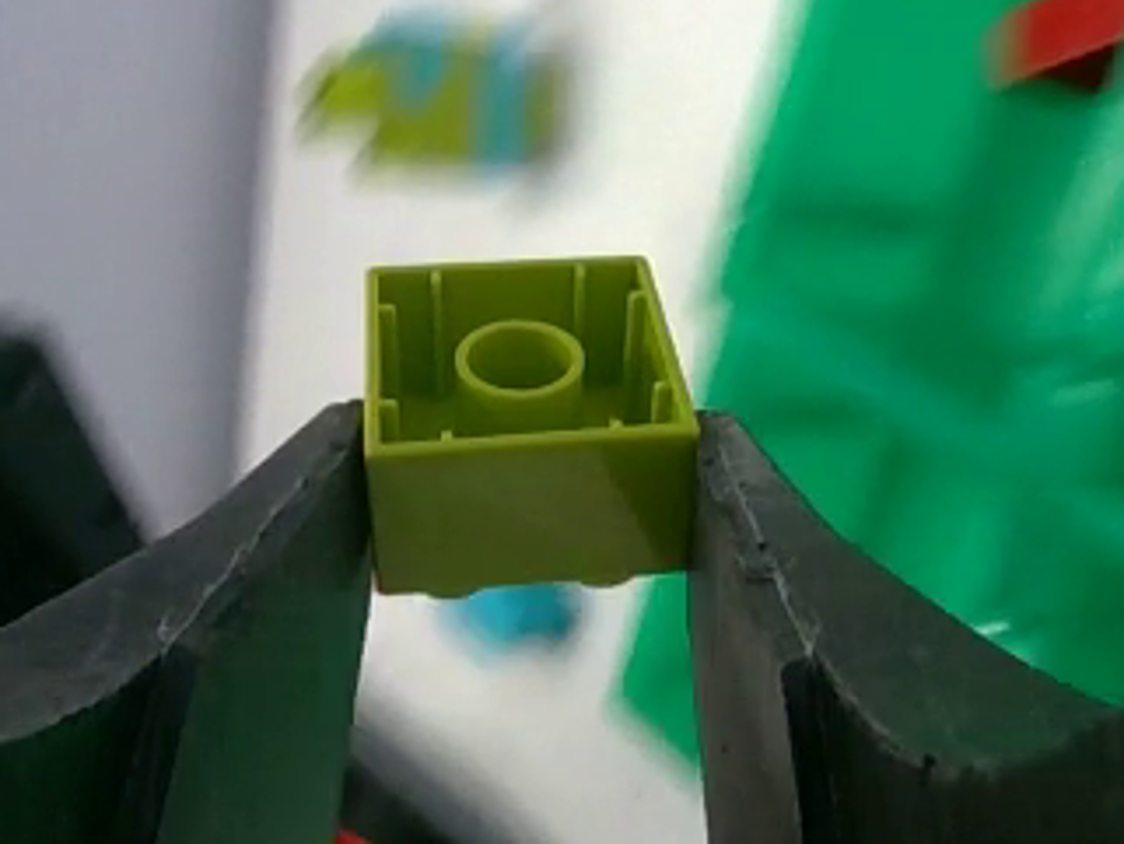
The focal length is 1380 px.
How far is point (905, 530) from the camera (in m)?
0.441
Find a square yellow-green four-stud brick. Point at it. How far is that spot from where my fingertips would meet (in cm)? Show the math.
Where the fingertips would meet: at (531, 442), depth ≈ 14.9 cm
Square yellow-green four-stud brick: at (533, 436), depth ≈ 13.2 cm
Forward = object depth - fingertip depth = 13.2 - 14.9 = -1.7 cm
Right of the fingertips ≈ 0.1 cm
Down from the fingertips ≈ -0.3 cm
Total distance = √(forward² + right² + down²) = √((-1.7)² + 0.1² + (-0.3)²) = 1.7 cm
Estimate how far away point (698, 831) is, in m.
0.520
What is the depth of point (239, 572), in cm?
9.7
